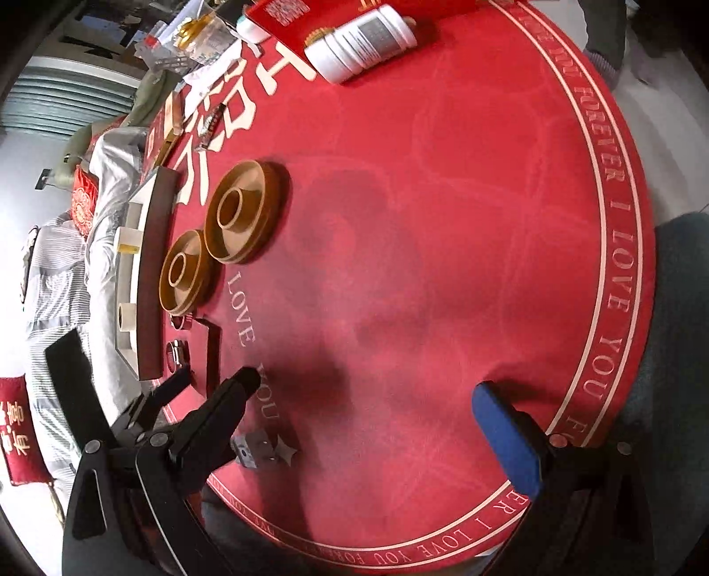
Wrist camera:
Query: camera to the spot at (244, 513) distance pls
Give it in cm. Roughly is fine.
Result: I'd estimate 21 cm.
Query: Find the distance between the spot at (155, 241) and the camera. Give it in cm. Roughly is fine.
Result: Somewhere near 27 cm.
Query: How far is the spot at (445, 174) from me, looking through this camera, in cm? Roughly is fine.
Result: Roughly 12 cm from the viewpoint.
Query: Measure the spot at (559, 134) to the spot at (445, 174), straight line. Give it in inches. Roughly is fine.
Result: That's roughly 3 in.
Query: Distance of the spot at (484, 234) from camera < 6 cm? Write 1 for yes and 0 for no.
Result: 0
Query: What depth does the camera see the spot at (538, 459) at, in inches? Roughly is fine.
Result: About 2 in from the camera.
